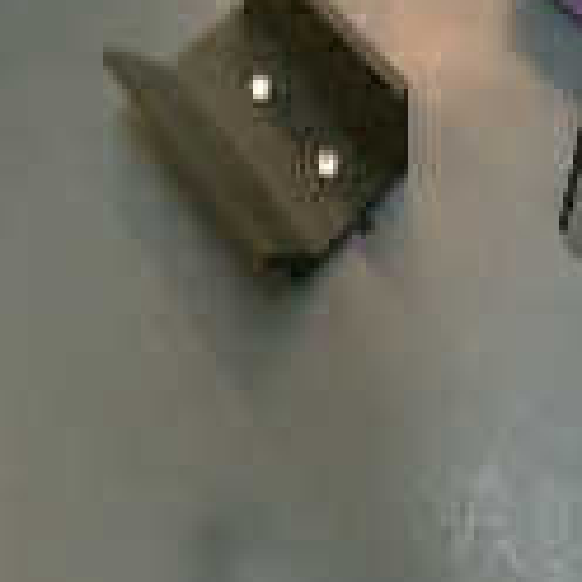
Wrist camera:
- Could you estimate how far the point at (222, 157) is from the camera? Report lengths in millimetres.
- 340 mm
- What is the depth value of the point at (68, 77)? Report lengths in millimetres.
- 397 mm
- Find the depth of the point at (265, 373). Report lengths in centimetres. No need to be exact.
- 32 cm
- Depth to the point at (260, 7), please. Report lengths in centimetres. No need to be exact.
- 38 cm
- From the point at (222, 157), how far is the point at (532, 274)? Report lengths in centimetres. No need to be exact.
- 15 cm
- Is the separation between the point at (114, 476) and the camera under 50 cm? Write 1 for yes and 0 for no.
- 1
